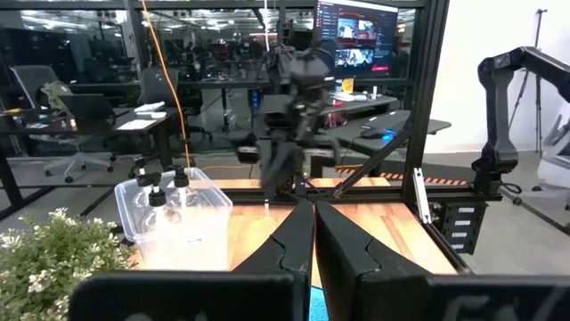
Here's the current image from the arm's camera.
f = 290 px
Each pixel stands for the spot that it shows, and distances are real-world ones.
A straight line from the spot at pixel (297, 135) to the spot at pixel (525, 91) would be 402.9 centimetres long.
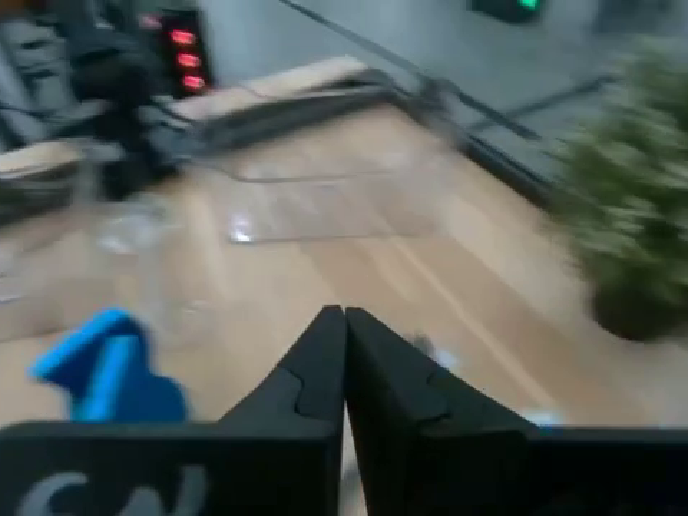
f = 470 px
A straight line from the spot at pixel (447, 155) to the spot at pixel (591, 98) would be 209.7 centimetres long.
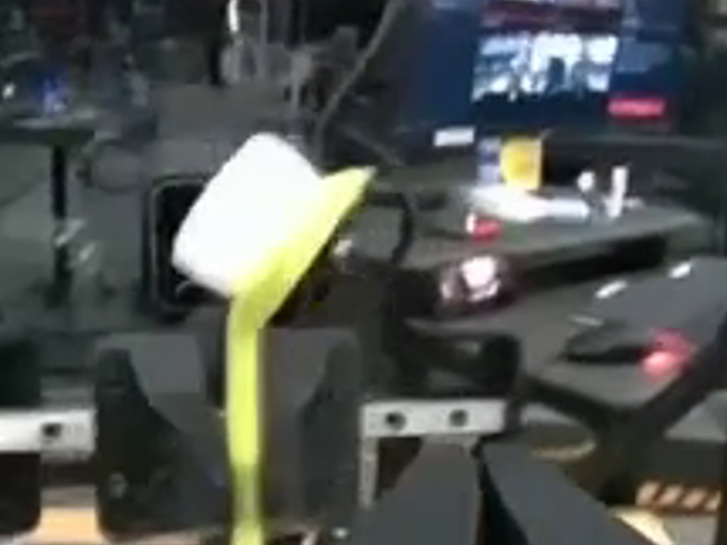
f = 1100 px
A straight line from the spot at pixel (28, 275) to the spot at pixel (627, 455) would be 319.5 centimetres long.
